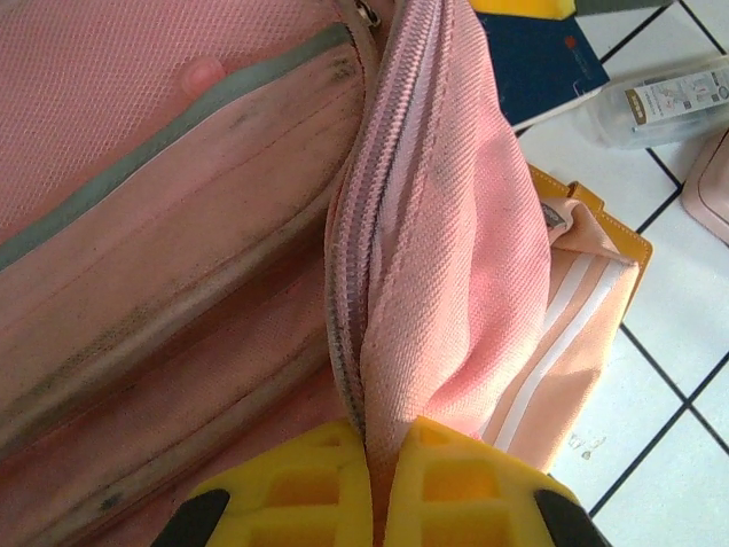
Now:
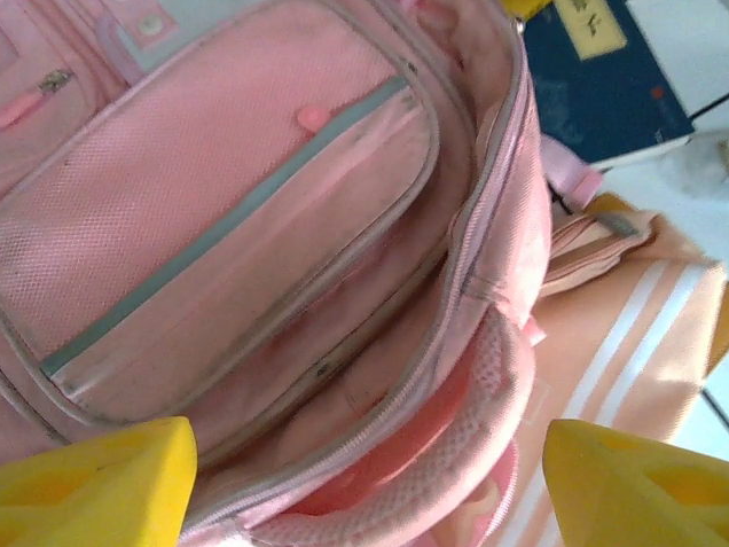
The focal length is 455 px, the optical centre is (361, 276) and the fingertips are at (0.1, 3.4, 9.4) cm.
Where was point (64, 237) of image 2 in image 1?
out of view
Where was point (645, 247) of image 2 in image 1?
[570, 235]
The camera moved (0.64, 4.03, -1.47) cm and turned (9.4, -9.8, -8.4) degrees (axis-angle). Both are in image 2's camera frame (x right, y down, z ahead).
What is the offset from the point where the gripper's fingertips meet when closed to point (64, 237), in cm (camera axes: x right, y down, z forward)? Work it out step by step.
Same point in image 1: out of view, so can't triangulate
Depth by eye ≈ 21.5 cm
Right of the camera ≈ -14.2 cm
Down from the camera ≈ -1.9 cm
Offset = (right, down, depth) - fingertips = (-14.2, -1.9, 21.5) - (0.1, 3.4, 9.4) = (-14.3, -5.3, 12.1) cm
Between the fingers? no
